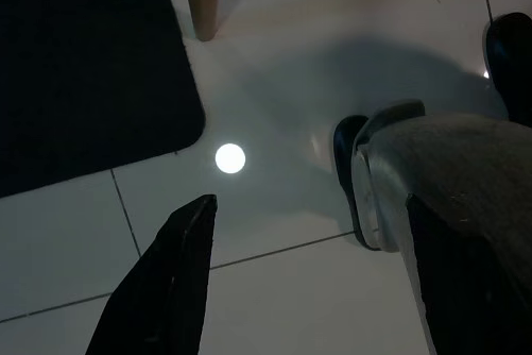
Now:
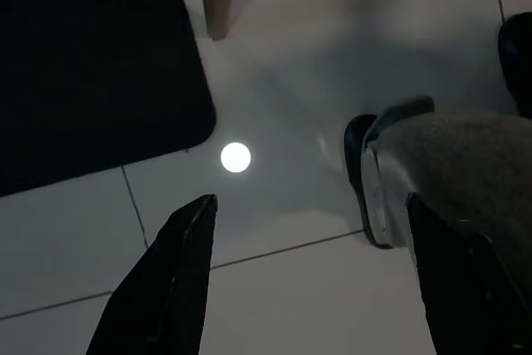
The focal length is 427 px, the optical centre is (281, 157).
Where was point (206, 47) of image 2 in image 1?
[194, 48]
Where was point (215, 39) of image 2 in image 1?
[202, 40]
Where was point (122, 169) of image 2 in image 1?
[111, 172]
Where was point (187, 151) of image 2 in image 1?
[176, 153]
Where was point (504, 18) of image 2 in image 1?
[493, 19]
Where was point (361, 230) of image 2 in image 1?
[352, 231]
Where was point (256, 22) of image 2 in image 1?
[245, 24]
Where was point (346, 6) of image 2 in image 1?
[336, 8]
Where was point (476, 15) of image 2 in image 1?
[465, 16]
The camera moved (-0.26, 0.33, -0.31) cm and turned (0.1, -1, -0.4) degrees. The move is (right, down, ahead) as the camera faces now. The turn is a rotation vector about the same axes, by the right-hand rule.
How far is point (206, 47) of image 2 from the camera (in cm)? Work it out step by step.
In image 1: (194, 48)
Lens distortion: small
Without the rotation = (194, 48) rotated by (-0.1, 1, 0.4) degrees = (203, 49)
Parallax in x = 203 - 206 = -3 px, too small to triangulate
Estimated depth ≈ 55.7 cm
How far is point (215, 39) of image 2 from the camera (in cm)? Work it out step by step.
In image 1: (202, 40)
Lens distortion: small
Without the rotation = (202, 40) rotated by (-0.1, 1, 0.4) degrees = (211, 41)
Parallax in x = 211 - 215 = -4 px, too small to triangulate
Estimated depth ≈ 54.9 cm
